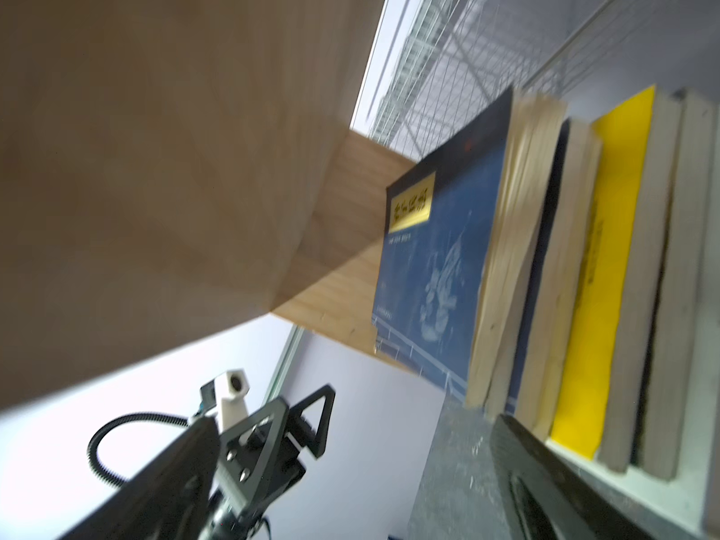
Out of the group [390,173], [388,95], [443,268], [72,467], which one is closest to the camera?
[443,268]

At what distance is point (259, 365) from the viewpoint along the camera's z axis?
0.697 m

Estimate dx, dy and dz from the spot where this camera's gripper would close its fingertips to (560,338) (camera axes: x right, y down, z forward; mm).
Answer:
(95, -19, 46)

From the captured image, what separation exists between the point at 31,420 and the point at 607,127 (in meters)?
0.986

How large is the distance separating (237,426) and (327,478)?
1.733 feet

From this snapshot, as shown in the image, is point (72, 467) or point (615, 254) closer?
point (615, 254)

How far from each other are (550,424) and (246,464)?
0.820 feet

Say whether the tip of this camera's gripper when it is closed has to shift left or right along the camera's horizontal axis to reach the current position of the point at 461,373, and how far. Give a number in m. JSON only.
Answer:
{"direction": "right", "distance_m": 0.050}

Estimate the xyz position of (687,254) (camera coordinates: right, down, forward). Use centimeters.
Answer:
(14.7, -0.7, 13.9)

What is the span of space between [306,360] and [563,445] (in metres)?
0.642

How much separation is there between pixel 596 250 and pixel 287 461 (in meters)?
0.334

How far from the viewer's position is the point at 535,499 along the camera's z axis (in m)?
0.078

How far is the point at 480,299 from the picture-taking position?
0.138 meters

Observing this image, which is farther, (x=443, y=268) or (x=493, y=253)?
(x=443, y=268)

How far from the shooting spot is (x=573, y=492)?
0.064 meters

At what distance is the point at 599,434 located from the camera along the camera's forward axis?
0.121 metres

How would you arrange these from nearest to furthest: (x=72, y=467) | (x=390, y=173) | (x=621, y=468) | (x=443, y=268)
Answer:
(x=621, y=468) → (x=443, y=268) → (x=390, y=173) → (x=72, y=467)

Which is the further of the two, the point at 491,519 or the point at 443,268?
the point at 491,519

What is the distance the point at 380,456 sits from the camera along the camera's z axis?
0.729 meters

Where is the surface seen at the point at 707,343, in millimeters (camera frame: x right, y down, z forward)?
(149, 30, 135)

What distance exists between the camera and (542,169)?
141mm

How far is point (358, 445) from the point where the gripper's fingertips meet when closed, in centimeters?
71.3

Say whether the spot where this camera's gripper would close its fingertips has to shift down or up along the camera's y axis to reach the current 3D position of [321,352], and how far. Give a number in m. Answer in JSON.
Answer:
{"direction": "down", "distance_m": 0.137}

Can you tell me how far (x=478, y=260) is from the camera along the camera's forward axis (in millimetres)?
144

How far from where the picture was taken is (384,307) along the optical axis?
280 mm

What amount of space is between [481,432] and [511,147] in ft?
1.859

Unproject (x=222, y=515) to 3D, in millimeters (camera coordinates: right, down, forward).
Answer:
(-132, 219, 292)
